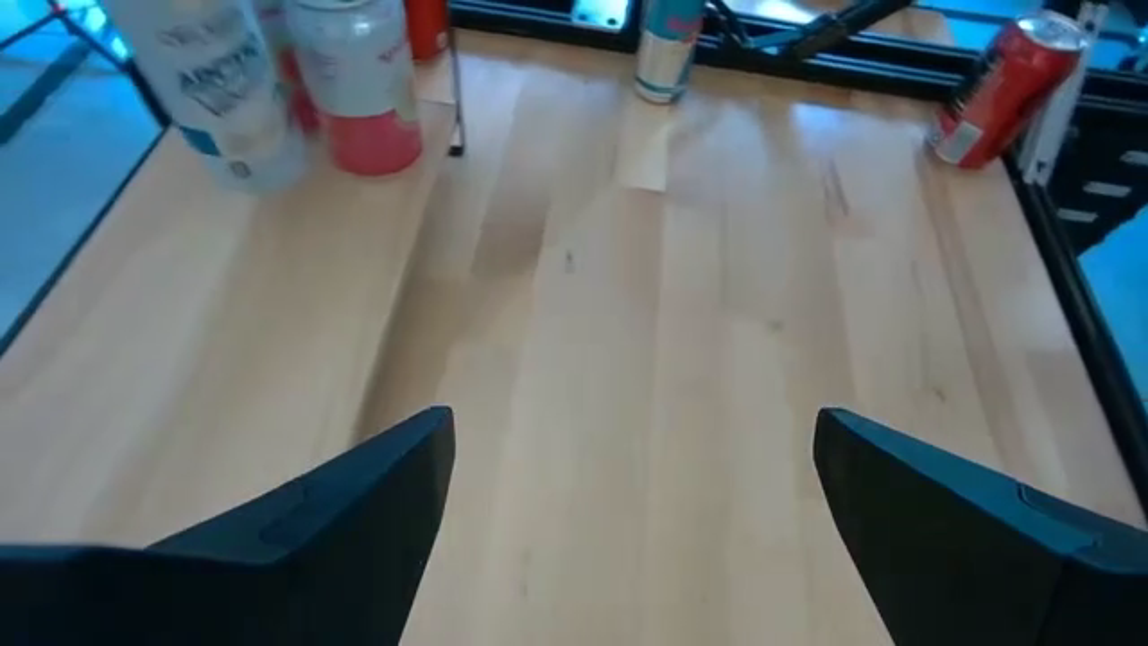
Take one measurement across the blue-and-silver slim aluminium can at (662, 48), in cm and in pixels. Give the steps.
Actual size: about 4.7 cm
Endpoints: (641, 45), (693, 53)
Size in the image = sqrt((693 - 641)^2 + (53 - 45)^2) = 53 px
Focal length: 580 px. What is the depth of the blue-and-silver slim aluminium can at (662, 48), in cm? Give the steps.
Distance = focal length * actual size / size in the image = 580 * 4.7 / 53 = 51.4 cm
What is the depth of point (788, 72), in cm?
58.8
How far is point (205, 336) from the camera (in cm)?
33.0
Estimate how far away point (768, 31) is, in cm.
60.4
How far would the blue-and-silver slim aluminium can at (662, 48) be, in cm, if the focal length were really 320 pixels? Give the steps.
Distance = focal length * actual size / size in the image = 320 * 4.7 / 53 = 28.4 cm
